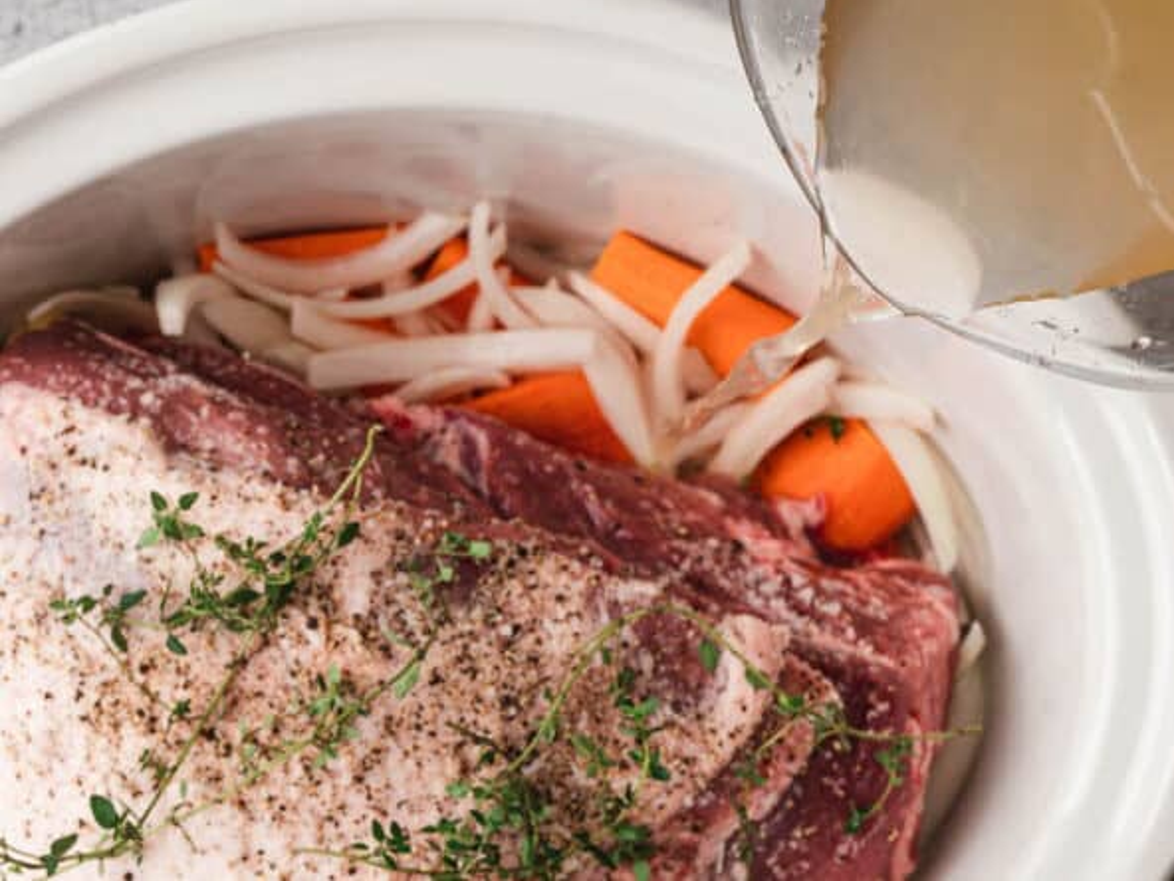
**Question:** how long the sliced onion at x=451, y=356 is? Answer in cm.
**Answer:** Measured along its longest side, the sliced onion at x=451, y=356 is about 6.4 cm.

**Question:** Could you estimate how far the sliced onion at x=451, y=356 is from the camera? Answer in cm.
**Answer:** The scene depth at the sliced onion at x=451, y=356 is 50.1 cm.

